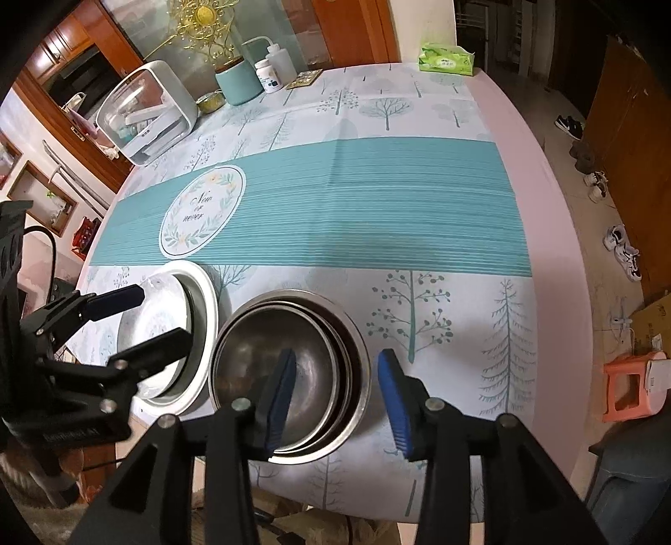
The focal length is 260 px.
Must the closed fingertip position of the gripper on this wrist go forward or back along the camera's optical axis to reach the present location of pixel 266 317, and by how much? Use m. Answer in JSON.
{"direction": "forward", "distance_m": 0.051}

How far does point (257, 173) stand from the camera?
0.378m

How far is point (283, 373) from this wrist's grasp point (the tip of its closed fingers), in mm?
39

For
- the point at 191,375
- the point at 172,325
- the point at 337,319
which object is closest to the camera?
the point at 337,319

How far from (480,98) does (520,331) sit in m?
0.449

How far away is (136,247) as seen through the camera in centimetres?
41.3

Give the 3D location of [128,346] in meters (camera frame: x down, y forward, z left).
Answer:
(0.089, 0.292, 0.320)

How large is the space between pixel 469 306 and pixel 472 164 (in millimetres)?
205

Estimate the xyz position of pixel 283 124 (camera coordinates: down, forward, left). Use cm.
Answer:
(-32.7, 42.7, 10.6)

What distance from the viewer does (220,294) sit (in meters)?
0.305

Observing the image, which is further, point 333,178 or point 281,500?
point 333,178

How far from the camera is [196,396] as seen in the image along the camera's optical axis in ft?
0.794

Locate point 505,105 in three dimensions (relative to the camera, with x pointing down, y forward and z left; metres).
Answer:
(-0.360, 0.320, -0.330)

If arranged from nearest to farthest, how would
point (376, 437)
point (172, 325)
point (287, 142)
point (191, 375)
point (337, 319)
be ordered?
point (337, 319) → point (376, 437) → point (191, 375) → point (172, 325) → point (287, 142)

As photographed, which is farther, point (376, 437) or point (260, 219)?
point (260, 219)

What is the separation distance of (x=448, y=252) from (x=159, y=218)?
1.719 ft

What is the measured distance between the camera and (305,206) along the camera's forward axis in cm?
32.2

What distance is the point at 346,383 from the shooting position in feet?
0.524

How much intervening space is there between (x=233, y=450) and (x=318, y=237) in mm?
263

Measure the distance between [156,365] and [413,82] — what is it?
2.029 ft

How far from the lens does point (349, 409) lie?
0.159 m

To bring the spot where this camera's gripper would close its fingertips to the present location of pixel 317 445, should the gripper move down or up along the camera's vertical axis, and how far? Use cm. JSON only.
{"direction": "down", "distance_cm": 7.8}

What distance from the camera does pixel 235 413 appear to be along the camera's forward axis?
7.1 cm

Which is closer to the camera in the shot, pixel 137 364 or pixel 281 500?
pixel 137 364

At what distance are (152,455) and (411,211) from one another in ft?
1.002

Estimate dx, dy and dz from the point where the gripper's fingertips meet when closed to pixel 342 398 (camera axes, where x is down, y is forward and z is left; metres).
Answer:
(0.035, 0.027, -0.003)

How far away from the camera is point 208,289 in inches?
11.43
